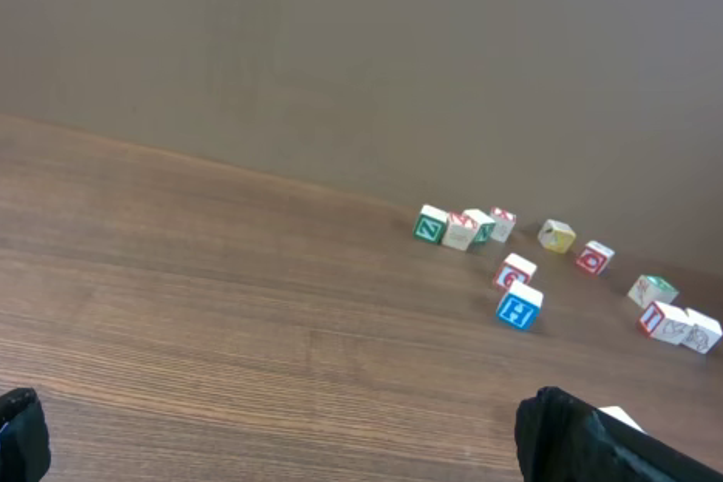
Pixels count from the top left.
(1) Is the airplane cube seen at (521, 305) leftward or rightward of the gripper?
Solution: Right
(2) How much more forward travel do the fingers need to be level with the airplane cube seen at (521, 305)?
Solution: About 314mm
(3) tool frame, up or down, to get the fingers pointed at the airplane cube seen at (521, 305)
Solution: Down
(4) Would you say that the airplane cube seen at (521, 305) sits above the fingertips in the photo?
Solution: Yes
